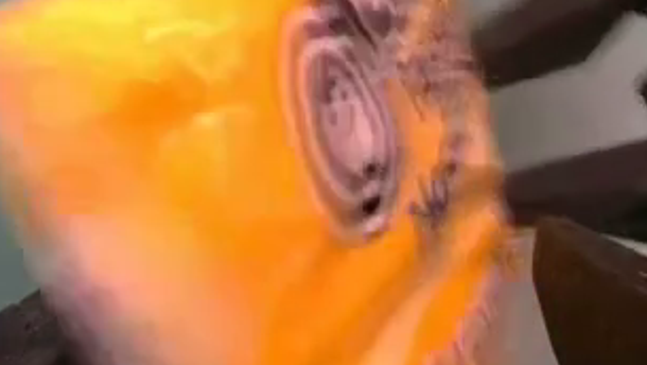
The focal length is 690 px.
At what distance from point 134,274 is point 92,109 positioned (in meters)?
0.017

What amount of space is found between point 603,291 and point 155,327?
0.055 m

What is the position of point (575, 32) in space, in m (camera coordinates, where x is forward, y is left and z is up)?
(0.164, -0.060, 0.036)

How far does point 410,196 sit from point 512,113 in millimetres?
130

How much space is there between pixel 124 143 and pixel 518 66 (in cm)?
12.4

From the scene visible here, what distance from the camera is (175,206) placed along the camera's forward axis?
7.0 cm

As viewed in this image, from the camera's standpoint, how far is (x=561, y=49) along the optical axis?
16.8 cm

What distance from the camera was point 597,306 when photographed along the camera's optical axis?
90 millimetres

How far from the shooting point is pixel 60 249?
0.221ft

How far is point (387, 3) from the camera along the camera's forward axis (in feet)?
0.350

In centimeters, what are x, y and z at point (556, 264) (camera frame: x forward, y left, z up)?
(10.1, -3.3, -1.2)

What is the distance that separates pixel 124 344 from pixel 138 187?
16 mm

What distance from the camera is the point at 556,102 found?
0.241 meters

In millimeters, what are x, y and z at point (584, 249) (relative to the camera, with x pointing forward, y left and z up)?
(94, -35, -9)

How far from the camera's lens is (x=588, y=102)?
0.257 metres

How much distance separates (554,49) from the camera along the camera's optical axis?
167mm

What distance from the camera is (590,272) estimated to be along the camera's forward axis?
0.091 metres

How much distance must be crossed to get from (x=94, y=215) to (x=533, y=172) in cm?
10.5
